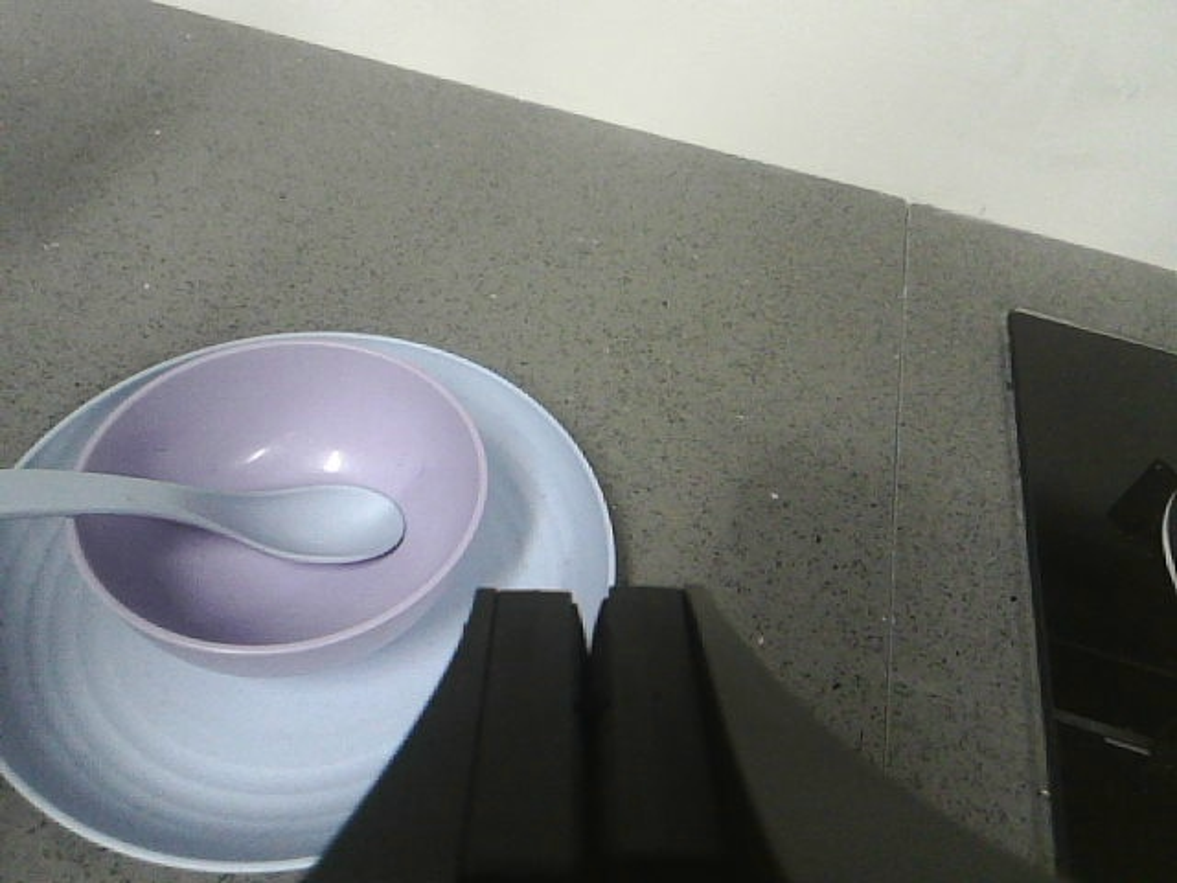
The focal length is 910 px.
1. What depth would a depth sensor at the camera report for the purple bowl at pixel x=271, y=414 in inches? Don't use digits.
fourteen inches
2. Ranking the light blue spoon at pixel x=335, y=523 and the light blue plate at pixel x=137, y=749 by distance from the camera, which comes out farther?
the light blue spoon
